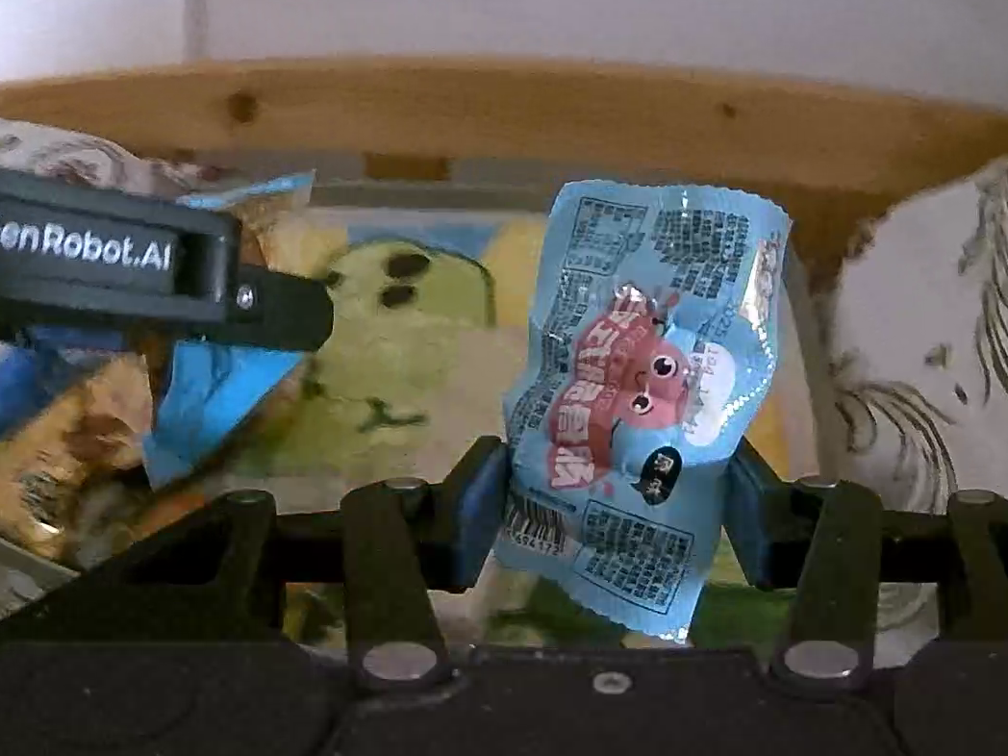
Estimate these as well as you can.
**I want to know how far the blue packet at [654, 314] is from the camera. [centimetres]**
Somewhere near 13.4 centimetres.

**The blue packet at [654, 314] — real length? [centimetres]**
around 8.3 centimetres

